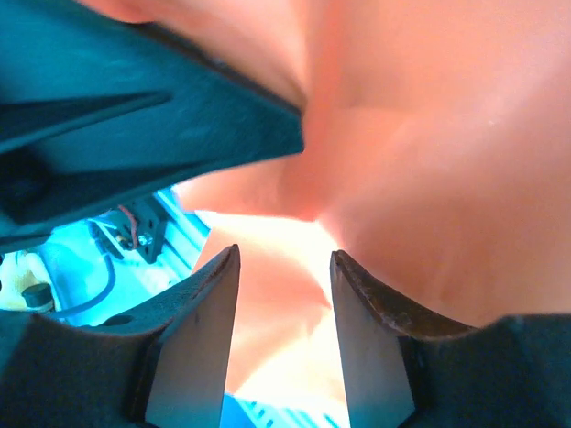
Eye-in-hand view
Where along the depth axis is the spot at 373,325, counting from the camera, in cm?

About 7.6 centimeters.

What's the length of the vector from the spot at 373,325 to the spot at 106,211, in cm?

Close to 7.3 centimeters.

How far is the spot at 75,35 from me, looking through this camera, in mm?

71 millimeters or so.

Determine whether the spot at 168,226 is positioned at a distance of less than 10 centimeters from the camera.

no

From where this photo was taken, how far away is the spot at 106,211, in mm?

About 96 millimeters.

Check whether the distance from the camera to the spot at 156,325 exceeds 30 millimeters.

yes

